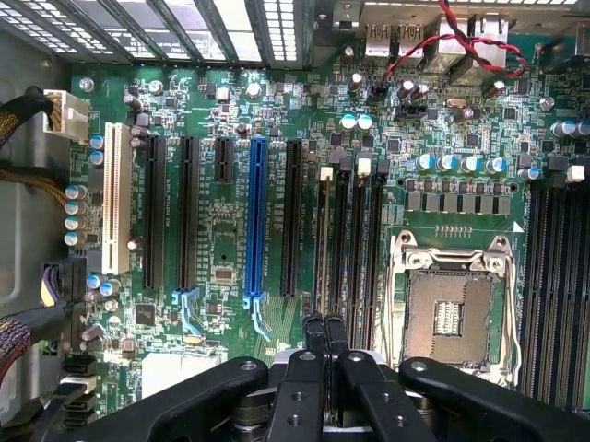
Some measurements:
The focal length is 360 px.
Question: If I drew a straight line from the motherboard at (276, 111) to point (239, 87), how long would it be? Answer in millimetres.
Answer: 26 millimetres.

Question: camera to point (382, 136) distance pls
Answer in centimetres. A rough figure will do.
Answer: 21 centimetres.

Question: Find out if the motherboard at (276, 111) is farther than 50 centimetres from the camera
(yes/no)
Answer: No.

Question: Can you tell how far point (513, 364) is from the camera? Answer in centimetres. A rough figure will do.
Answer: 22 centimetres.

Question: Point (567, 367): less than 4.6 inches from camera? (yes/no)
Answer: No.

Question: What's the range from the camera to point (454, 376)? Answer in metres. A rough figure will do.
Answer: 0.10 metres.

